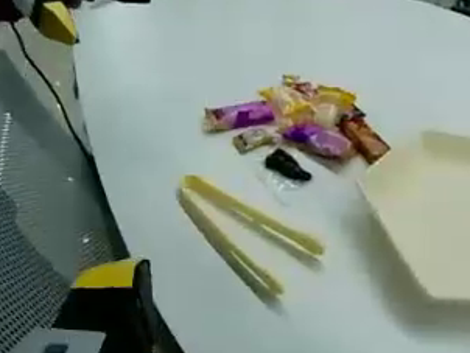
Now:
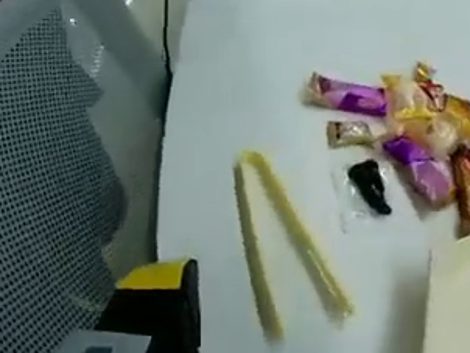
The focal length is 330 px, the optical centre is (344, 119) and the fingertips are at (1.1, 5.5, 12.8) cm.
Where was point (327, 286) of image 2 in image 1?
[291, 245]
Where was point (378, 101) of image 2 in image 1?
[265, 110]
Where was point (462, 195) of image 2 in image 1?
[360, 145]
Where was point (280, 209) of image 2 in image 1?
[227, 207]
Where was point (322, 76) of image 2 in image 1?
[213, 109]
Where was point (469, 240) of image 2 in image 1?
[377, 166]
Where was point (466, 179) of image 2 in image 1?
[357, 134]
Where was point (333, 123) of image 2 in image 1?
[237, 137]
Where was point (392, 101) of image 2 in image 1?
[275, 106]
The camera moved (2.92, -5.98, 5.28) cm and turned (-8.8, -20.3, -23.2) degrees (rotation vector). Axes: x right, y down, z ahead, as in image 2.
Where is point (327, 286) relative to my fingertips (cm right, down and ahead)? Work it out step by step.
Match in image 1: (291, 245)
Lens distortion: too large to triangulate
Depth by eye ≈ 19.9 cm
Right of the camera ≈ -1.1 cm
Down from the camera ≈ 11.2 cm
From the fingertips = (right, down, depth) − fingertips = (-1.1, 11.2, 19.9) − (1.1, 5.5, 12.8) = (-2.2, 5.7, 7.1) cm
Between the fingers? no
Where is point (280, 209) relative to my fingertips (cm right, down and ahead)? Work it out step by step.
Match in image 1: (227, 207)
Lens distortion: large, but it has little effect on this depth
With the camera's turn undone = (227, 207) rotated by (8.8, 20.3, 23.2) degrees = (334, 125)
Parallax in y = 125 − 209 = -84 px
Pixels from centre = 125 − 119 = 6 px
Depth = (focal length × move down − pixels from centre × move ahead) ÷ parallax = (330 × (-5.98) − 6 × 5.28) ÷ (-84) = (-1973.4 − 31.68) ÷ (-84) = -2005.08 ÷ (-84) = 23.9 cm
Right of the camera ≈ -4.7 cm
Down from the camera ≈ 6.8 cm
From the fingertips = (right, down, depth) − fingertips = (-4.7, 6.8, 23.9) − (1.1, 5.5, 12.8) = (-5.8, 1.3, 11.1) cm
Between the fingers? no
